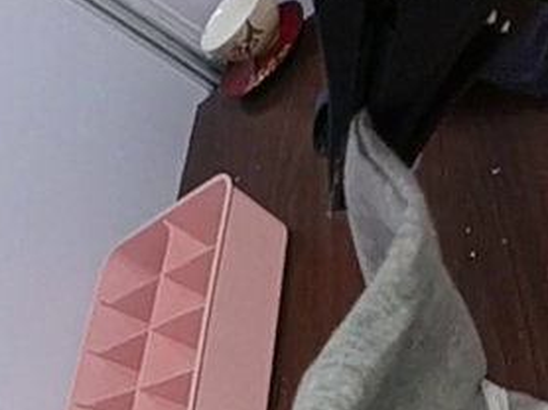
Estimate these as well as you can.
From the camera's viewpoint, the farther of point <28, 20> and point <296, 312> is point <28, 20>.
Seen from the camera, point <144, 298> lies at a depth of 69.4 cm.
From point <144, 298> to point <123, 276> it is 4.7 cm.
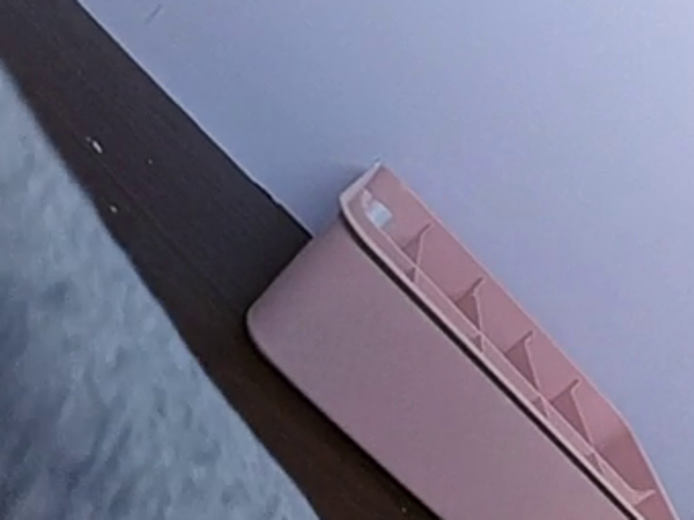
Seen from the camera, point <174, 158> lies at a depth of 44.5 cm.
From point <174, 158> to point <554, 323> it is 33.0 cm.
